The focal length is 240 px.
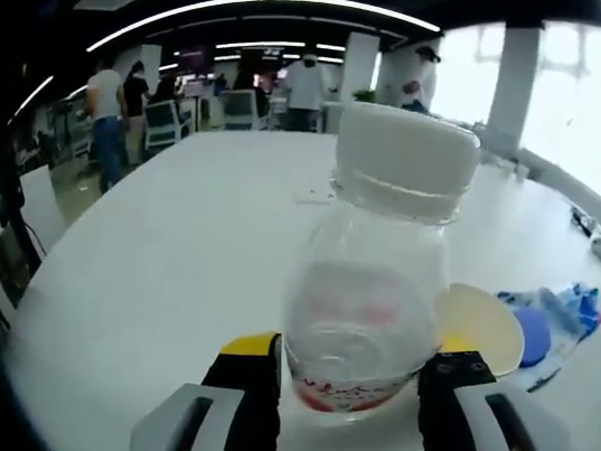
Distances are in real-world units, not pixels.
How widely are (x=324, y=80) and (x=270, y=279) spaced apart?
258.9cm

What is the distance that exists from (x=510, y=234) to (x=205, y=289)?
542 millimetres

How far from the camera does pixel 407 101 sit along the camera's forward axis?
1809 millimetres

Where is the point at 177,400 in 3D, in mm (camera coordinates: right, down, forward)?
(-43, 54, 54)

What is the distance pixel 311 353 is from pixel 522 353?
4.94 inches

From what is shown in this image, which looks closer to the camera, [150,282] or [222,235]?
[150,282]

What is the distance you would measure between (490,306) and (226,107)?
274.6 centimetres

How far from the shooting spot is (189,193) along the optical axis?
0.41 meters

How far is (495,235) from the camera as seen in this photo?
336mm

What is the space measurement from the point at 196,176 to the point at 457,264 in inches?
20.09

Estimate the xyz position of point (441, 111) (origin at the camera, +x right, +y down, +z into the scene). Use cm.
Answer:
(226.9, -197.1, 314.0)

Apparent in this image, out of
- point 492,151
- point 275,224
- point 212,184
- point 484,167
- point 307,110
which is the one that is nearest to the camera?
point 275,224

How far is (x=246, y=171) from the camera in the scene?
1.635ft

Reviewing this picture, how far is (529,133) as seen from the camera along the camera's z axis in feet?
4.90

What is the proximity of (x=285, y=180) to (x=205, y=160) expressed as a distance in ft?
0.83

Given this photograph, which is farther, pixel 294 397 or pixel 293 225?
pixel 293 225

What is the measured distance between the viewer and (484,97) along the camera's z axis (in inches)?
83.81

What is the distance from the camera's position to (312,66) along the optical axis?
2115 mm

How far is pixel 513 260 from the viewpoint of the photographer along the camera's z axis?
10.78 inches

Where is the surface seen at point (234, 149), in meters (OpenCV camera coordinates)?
(-0.198, -0.219, 0.651)

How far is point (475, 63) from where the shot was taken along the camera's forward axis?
6.994ft

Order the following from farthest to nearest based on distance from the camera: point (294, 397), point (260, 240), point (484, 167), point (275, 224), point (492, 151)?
1. point (492, 151)
2. point (484, 167)
3. point (275, 224)
4. point (260, 240)
5. point (294, 397)
